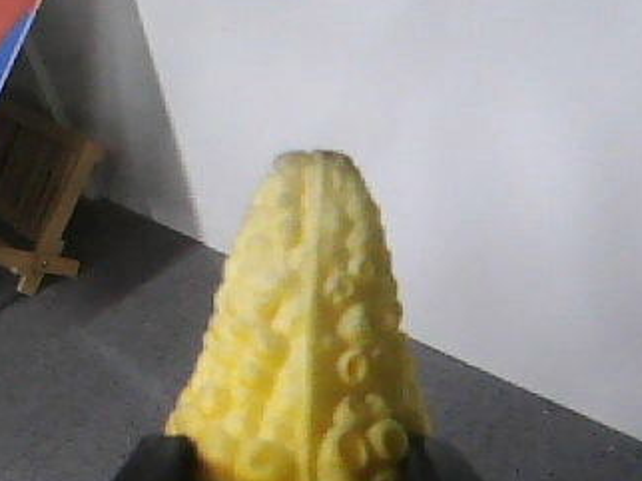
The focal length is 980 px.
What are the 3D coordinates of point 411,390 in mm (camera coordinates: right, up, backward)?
(11, -18, -115)

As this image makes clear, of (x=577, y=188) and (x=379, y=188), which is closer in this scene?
(x=577, y=188)

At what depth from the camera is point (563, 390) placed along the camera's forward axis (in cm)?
69.8

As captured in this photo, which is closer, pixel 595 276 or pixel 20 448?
pixel 595 276

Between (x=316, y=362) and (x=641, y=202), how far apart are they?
48.5cm

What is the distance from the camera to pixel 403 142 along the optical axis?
687mm

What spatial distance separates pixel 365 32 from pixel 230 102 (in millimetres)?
211

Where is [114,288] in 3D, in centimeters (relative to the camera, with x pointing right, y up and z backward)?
(-20.9, -4.9, -99.5)

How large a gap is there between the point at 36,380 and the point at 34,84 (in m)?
0.398

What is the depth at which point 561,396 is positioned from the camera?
27.70 inches

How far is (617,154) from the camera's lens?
551 mm

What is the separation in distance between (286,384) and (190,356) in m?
0.774

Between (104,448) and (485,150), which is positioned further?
(104,448)

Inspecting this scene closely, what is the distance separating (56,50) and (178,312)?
12.66 inches

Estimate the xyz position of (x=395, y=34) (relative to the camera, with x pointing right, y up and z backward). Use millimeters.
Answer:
(48, 132, -637)

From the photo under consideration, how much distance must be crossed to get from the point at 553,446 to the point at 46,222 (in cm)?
57.8

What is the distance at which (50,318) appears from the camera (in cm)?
97.3

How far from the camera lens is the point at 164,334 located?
90.9cm

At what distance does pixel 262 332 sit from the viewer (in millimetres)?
109

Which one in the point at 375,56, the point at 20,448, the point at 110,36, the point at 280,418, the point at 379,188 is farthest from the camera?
the point at 110,36

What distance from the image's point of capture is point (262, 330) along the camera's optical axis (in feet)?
0.359

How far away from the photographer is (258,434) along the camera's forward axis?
0.347ft

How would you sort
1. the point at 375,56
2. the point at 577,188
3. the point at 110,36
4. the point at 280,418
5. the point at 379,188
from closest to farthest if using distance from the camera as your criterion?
the point at 280,418 < the point at 577,188 < the point at 375,56 < the point at 379,188 < the point at 110,36
